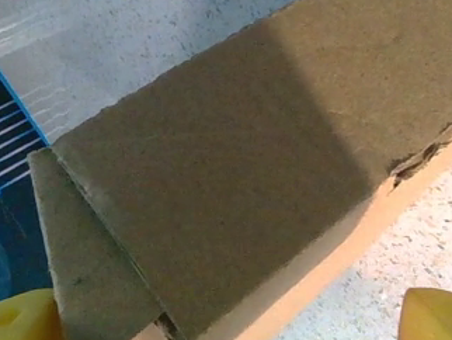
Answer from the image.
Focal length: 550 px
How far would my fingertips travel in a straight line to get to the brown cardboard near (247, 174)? Looks like 2.4 cm.
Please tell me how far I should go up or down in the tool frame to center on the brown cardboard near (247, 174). Shift 2.1 cm up.
